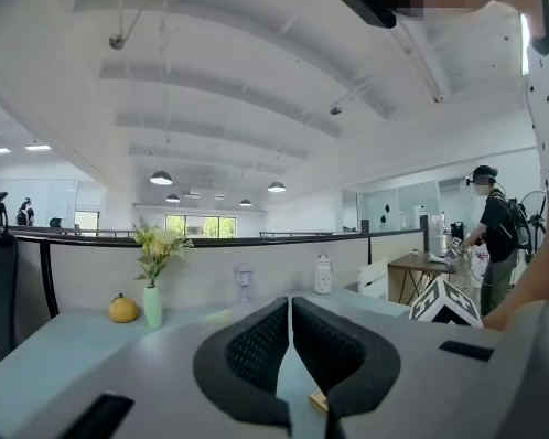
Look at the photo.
- sensor-to-pixel 334,139 distance: 13.5 ft
- camera-to-pixel 394,261 distance: 4.2 ft
- estimated 3D distance, pixel 203,307 to pixel 147,302: 0.7 ft
- camera depth of pixel 176,87: 7.6 ft
- pixel 189,209 depth: 17.0 ft
- camera range to pixel 197,234: 16.8 ft
- nearest pick (pixel 147,302, pixel 203,307): pixel 147,302
